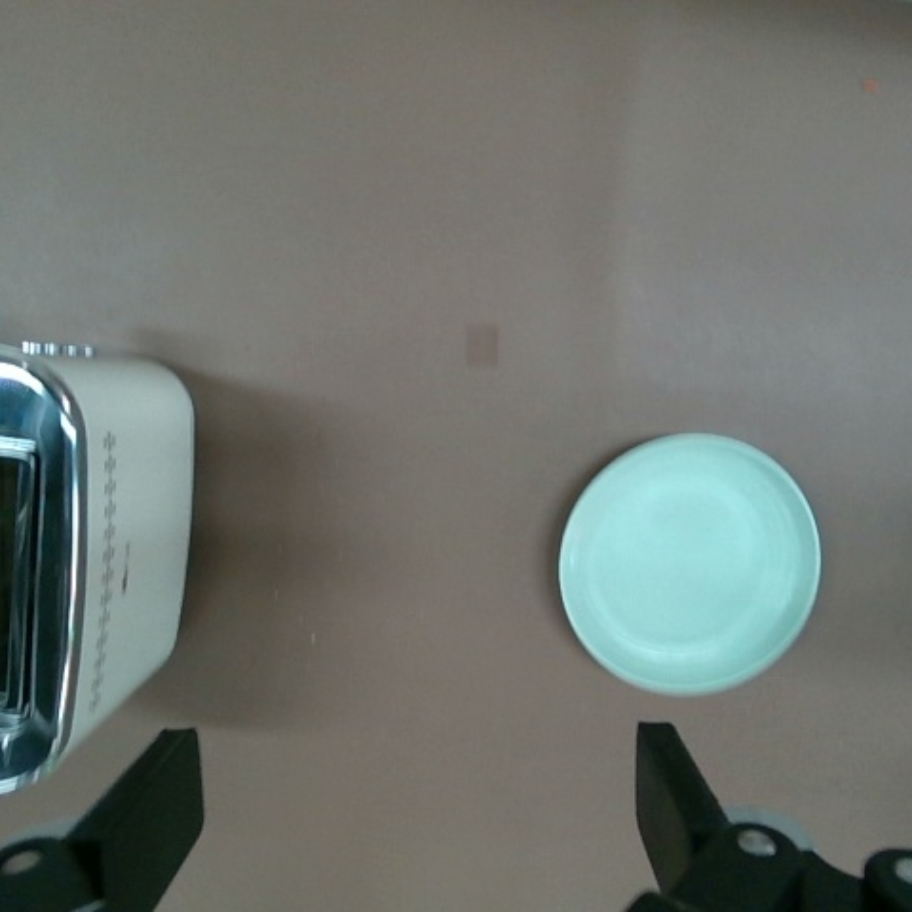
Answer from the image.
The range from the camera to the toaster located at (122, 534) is 44.2 cm.
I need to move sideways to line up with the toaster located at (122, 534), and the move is 19.9 cm left.
